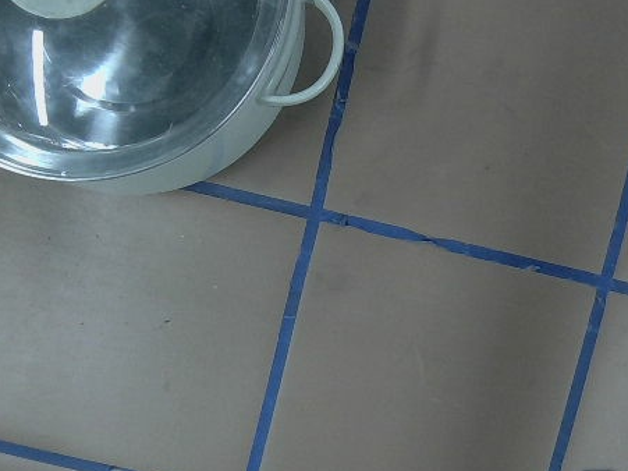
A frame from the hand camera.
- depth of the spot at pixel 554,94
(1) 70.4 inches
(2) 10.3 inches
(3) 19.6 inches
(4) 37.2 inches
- (3)
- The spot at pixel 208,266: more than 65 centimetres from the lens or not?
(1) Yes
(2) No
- (2)
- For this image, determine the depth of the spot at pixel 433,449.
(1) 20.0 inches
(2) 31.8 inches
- (1)
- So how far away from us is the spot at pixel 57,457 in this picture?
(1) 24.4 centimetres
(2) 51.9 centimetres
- (2)
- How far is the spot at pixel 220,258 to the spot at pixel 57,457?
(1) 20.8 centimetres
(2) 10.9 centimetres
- (1)
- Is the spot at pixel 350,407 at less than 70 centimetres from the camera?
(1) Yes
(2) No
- (1)
